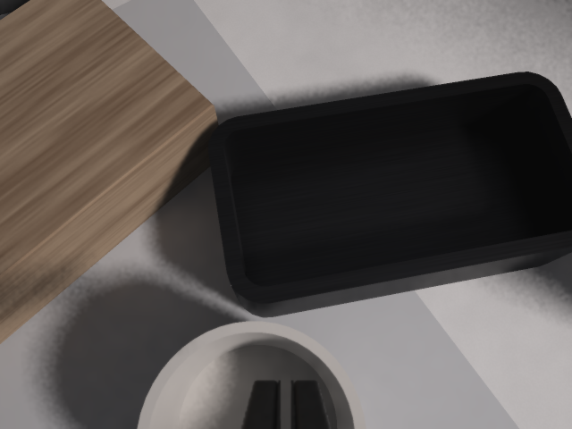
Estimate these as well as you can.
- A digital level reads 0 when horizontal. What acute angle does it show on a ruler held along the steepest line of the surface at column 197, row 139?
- 90°.
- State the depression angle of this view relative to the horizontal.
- 71°.
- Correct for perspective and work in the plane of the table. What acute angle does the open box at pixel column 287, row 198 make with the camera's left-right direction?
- 11°.
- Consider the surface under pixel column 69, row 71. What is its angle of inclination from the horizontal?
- 0°.
